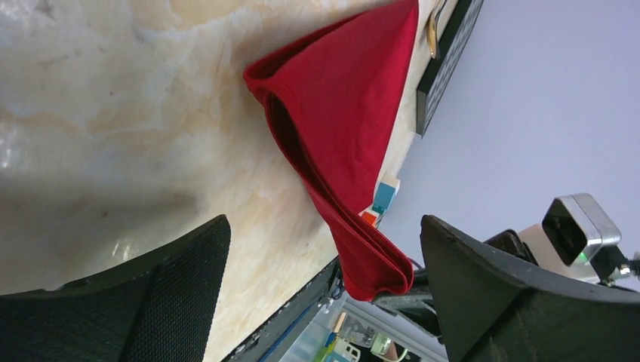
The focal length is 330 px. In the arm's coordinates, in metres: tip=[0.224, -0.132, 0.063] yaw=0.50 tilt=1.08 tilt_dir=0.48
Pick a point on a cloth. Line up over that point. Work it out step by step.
Cloth: pixel (325, 84)
Where the gripper would land: (232, 180)
Gap right in the image ≈ 0.081 m
Gap up in the image ≈ 0.010 m
Image right, in the arm's axes = (cos(yaw), sin(yaw)) = (cos(0.50), sin(0.50)) = (0.878, 0.479)
Image up, in the arm's axes = (-sin(yaw), cos(yaw)) = (-0.479, 0.878)
Move = gap right * image right + gap up * image up = 0.081 * (0.878, 0.479) + 0.010 * (-0.479, 0.878) = (0.066, 0.048) m
Goal = tip + move = (0.224, -0.132) + (0.066, 0.048) = (0.290, -0.084) m
Distance to move = sqrt(0.066^2 + 0.048^2) = 0.082 m
Lined up before moving (within 0.02 m)? 0.082 >= 0.02, so no
